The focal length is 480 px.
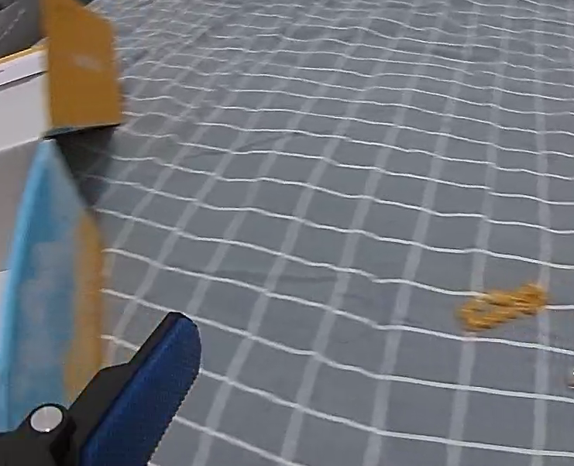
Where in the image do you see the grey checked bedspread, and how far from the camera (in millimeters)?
(462,118), 463 millimeters

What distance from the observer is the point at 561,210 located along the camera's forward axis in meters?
0.35

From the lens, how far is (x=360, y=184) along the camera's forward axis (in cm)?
40.8

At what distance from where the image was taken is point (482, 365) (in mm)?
280

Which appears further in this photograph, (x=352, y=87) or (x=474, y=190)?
(x=352, y=87)

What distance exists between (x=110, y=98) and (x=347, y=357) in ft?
1.24

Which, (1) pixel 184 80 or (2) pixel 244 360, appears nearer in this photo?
(2) pixel 244 360

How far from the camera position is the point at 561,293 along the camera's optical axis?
0.30m

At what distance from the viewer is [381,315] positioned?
321 millimetres

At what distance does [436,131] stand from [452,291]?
0.20 metres

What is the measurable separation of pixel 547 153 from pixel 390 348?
0.26 meters

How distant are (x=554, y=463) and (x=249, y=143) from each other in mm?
384

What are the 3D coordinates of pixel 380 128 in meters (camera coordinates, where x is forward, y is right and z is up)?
(0.461, 0.092, 0.104)

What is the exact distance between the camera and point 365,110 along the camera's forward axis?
488mm

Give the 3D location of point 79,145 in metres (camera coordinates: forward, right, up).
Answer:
(0.516, -0.246, 0.094)

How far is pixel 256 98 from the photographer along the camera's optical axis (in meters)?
0.54

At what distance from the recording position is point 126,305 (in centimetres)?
36.0

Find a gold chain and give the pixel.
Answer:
[501,307]
